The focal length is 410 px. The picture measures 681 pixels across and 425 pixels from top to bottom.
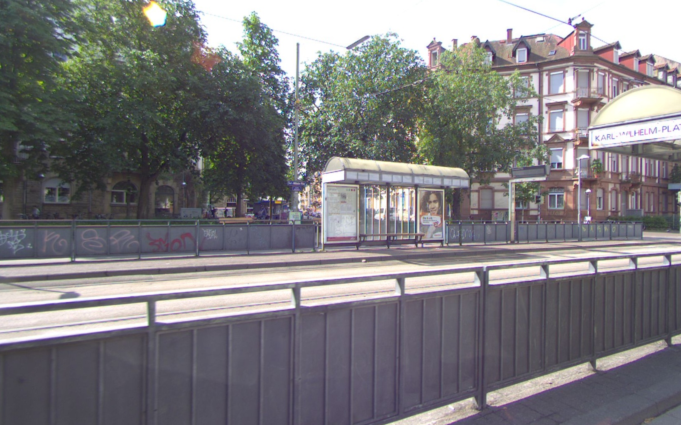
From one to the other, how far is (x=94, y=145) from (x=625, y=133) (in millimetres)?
20659

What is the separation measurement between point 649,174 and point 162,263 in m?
53.4

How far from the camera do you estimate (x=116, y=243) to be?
33.5ft

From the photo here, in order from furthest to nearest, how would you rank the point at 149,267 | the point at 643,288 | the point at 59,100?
1. the point at 59,100
2. the point at 149,267
3. the point at 643,288

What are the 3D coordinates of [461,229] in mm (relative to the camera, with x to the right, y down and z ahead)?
(4890, 675, 16552)

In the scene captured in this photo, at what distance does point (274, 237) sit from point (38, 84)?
12.4 m

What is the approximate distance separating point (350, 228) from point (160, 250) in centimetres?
584

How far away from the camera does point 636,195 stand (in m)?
44.6

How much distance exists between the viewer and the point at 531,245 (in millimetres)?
15764

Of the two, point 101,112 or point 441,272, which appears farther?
point 101,112

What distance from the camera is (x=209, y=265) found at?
9.55 metres

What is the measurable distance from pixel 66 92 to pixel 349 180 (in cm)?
1313

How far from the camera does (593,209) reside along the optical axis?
39831mm

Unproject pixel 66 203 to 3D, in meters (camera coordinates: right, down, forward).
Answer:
(-21.82, -0.68, 32.52)

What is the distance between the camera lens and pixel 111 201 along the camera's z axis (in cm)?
3491

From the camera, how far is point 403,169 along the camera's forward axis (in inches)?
519

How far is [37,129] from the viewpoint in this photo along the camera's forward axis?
52.0 feet

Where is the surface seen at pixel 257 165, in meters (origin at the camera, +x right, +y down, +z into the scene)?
(-5.17, -2.84, 25.51)

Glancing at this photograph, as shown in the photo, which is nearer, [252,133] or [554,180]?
[252,133]

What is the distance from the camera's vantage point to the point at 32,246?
9326mm

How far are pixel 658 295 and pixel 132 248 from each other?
10.6 meters

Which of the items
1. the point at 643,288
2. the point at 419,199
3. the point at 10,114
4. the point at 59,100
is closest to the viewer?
the point at 643,288
